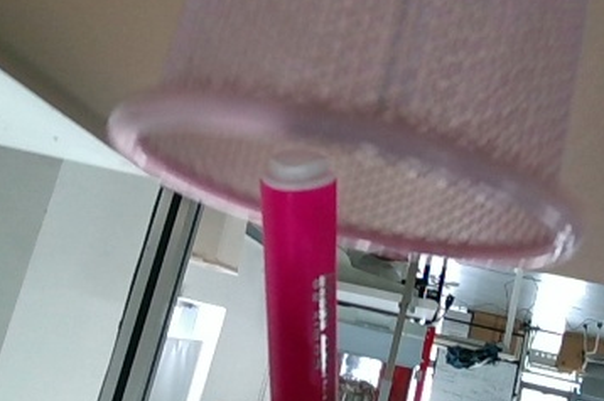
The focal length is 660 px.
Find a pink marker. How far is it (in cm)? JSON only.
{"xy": [299, 184], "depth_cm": 11.8}
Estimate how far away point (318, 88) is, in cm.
11.0
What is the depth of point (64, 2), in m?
0.31
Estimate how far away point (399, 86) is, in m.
0.11
